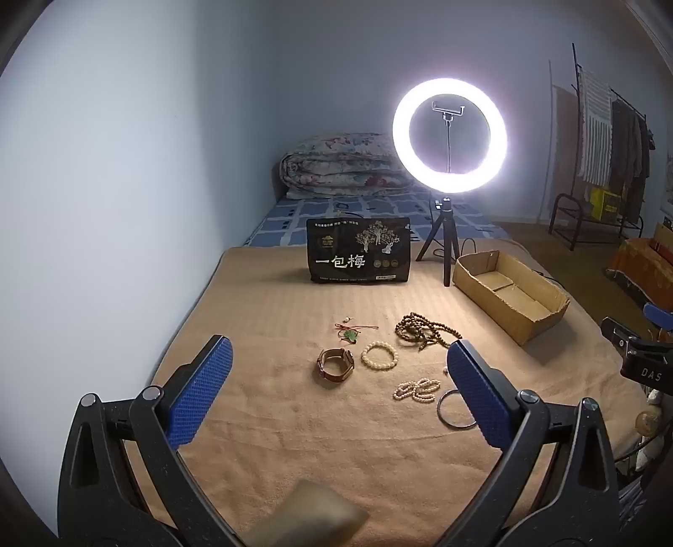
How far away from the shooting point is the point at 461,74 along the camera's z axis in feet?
4.25

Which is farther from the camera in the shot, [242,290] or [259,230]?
[259,230]

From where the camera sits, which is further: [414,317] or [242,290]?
[242,290]

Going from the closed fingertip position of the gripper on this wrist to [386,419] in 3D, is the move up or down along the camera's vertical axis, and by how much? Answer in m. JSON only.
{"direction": "down", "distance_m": 0.176}

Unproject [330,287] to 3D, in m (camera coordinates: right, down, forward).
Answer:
(-0.016, 0.049, 0.594)

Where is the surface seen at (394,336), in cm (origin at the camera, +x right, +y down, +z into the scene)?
(10.3, 12.7, 44.9)

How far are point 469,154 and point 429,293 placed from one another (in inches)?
12.83

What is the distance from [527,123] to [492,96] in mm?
392

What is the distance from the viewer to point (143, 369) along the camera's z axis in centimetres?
34.1

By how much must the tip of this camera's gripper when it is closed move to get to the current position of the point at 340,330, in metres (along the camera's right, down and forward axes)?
(0.006, 0.084, 0.339)

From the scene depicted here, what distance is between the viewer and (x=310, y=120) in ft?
4.92

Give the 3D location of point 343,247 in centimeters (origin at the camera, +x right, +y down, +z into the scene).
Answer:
(1.3, -4.2, 58.6)

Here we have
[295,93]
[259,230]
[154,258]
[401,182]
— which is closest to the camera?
[154,258]

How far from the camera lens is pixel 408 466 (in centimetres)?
24.1

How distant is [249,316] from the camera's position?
506 mm

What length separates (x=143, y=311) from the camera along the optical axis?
37.1 centimetres

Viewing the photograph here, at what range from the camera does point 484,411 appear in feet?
0.23

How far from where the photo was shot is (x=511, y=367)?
0.35 meters

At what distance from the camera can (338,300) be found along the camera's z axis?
21.64 inches

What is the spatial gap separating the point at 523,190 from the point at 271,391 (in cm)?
231.6

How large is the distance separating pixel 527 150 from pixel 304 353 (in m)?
2.24

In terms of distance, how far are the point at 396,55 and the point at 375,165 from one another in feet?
2.95

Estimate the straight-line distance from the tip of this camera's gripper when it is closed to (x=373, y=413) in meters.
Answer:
0.26

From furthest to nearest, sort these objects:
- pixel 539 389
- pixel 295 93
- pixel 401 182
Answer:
pixel 295 93 > pixel 401 182 > pixel 539 389

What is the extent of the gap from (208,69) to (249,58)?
1.336ft

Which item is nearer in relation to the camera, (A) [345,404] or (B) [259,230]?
(A) [345,404]

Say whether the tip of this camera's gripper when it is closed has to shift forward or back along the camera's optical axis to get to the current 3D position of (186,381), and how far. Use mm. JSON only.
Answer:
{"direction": "back", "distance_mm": 57}
